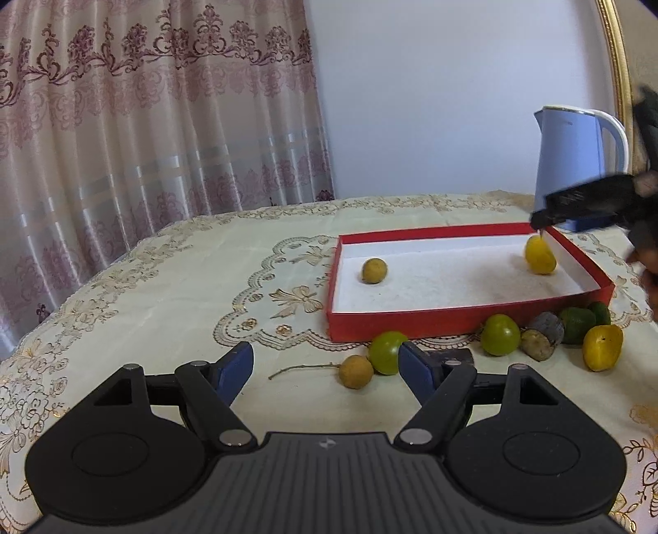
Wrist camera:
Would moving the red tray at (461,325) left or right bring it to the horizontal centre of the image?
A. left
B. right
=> A.
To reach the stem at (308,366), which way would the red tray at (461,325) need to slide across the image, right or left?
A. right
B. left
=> B.
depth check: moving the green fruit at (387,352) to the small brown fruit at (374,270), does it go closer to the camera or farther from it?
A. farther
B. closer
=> A.
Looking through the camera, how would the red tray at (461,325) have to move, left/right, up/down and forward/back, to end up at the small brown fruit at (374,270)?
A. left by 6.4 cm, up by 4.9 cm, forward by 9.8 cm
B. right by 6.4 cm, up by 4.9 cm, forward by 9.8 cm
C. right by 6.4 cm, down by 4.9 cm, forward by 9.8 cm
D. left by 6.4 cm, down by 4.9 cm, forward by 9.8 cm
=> A.
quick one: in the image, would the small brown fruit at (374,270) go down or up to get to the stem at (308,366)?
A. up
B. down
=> B.
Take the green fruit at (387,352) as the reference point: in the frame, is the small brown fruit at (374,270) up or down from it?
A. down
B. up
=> B.
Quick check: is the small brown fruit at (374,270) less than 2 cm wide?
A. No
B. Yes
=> A.
